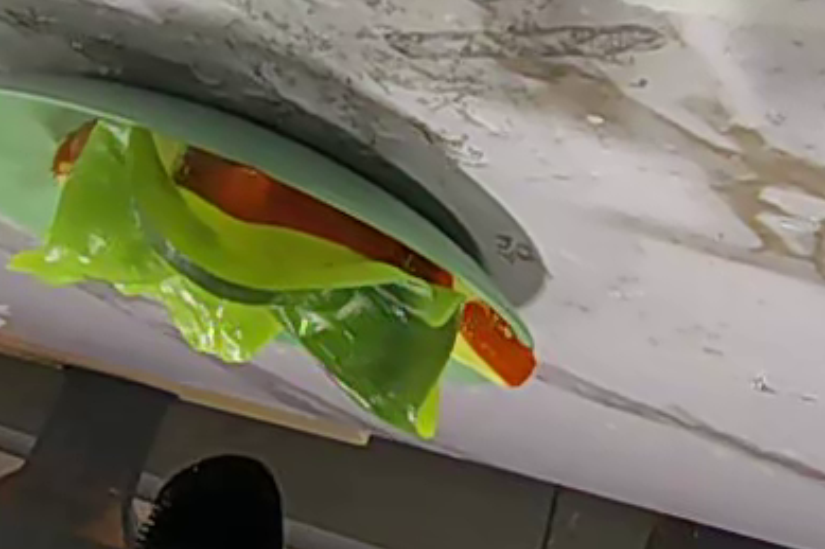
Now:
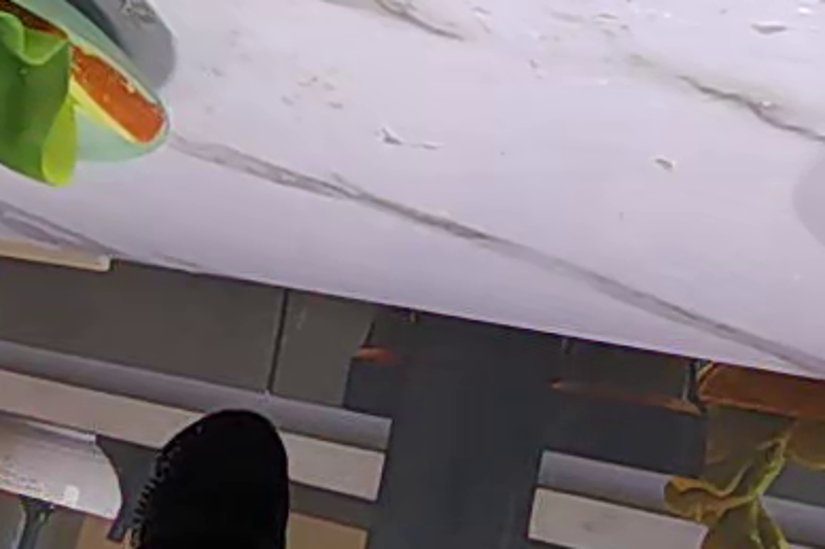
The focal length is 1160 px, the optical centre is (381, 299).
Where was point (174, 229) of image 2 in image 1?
[457, 423]
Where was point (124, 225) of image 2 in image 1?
hidden
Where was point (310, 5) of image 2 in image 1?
[733, 267]
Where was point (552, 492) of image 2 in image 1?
out of view
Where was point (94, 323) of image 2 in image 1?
[351, 500]
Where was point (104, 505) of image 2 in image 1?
out of view
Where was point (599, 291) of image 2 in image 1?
out of view
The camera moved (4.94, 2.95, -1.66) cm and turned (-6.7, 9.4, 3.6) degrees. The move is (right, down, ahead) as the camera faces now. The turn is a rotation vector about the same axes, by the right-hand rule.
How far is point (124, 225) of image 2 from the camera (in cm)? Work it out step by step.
In image 1: hidden, so can't triangulate
Depth: about 61.9 cm
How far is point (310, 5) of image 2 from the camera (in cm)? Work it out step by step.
In image 1: (733, 267)
Lens distortion: small
Corrected for the turn = (733, 267) rotated by (6.7, -9.4, -3.6) degrees = (529, 118)
Shift in x = 529 - 310 = 219 px
Pixels from centre = 529 - 381 = 148 px
Depth = (focal length * move right - pixels from centre * move ahead) / shift = (1160 * 4.94 - 148 * (-1.66)) / 219 = (5730.4 - (-245.68)) / 219 = 5976.08 / 219 = 27.3 cm
